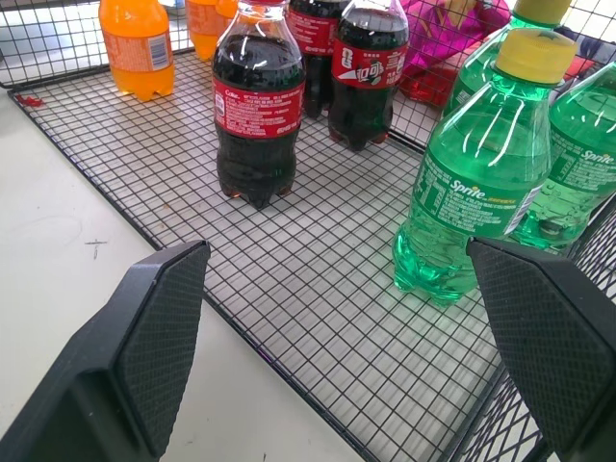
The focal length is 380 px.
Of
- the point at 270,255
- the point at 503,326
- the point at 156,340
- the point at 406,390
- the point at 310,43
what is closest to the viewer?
the point at 156,340

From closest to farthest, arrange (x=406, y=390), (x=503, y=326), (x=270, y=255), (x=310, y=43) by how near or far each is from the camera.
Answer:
(x=503, y=326), (x=406, y=390), (x=270, y=255), (x=310, y=43)

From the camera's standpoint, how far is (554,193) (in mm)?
264

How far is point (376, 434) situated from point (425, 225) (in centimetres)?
11.7

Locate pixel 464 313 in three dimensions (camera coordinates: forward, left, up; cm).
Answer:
(26.2, -11.2, -5.8)

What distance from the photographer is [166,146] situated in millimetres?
353

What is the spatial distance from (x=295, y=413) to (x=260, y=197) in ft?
0.533

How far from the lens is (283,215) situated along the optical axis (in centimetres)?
31.0

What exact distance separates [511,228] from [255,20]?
197mm

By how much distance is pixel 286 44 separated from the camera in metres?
0.241

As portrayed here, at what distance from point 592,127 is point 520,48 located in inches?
4.32

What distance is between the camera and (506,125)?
0.582 ft

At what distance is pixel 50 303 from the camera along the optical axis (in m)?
0.228

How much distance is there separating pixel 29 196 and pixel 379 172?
0.296 meters

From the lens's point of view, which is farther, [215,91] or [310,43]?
[310,43]

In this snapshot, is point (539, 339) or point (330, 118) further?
point (330, 118)

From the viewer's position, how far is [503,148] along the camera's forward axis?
0.180 meters

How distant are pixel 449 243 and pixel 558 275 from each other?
0.153 meters

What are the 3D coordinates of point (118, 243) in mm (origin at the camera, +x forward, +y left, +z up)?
(266, 130, -10)

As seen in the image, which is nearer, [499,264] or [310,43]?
[499,264]

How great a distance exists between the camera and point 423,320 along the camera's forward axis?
25.5 cm

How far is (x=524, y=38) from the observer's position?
15.9 centimetres

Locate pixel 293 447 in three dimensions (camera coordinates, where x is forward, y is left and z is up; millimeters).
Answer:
(188, 5, -109)
